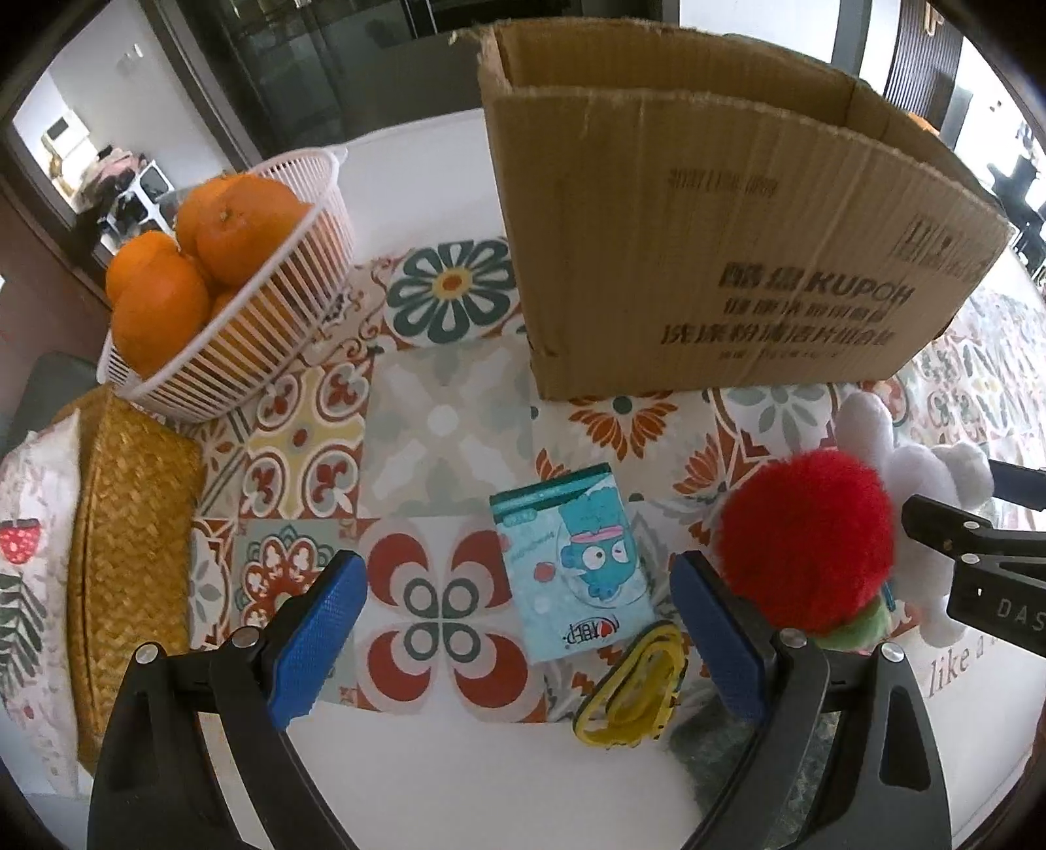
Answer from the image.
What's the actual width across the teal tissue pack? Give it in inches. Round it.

2

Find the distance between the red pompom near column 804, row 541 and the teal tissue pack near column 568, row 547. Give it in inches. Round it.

3

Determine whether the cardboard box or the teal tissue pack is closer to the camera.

cardboard box

